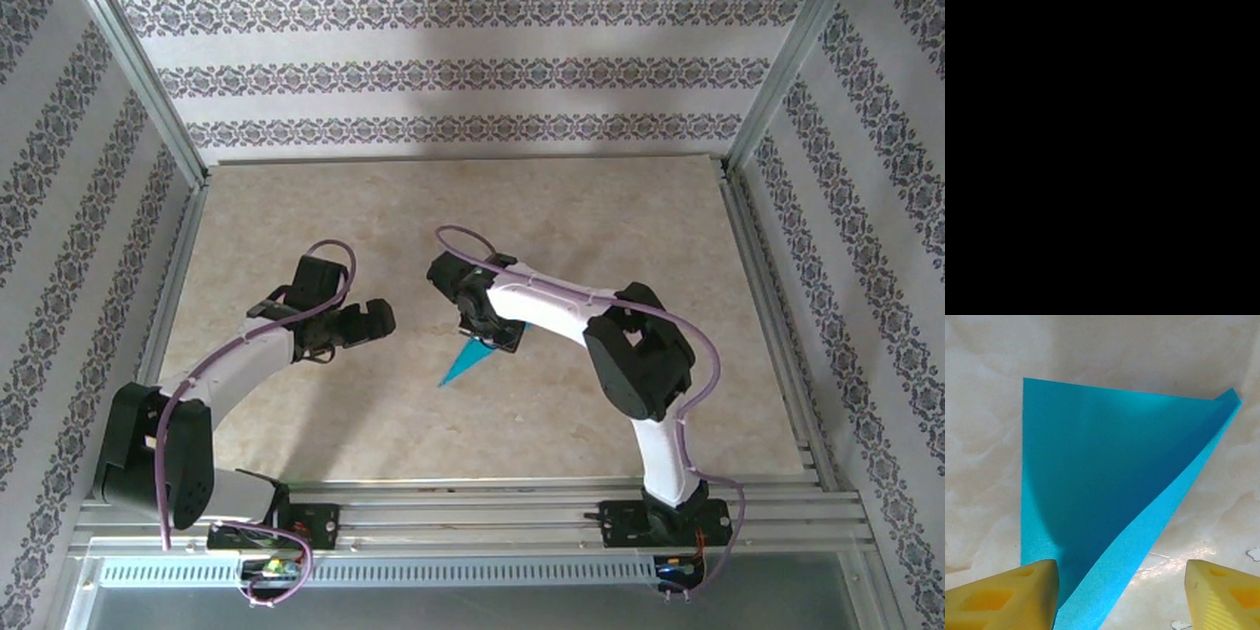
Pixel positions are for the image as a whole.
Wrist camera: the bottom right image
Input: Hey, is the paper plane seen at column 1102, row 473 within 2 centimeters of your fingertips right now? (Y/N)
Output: N
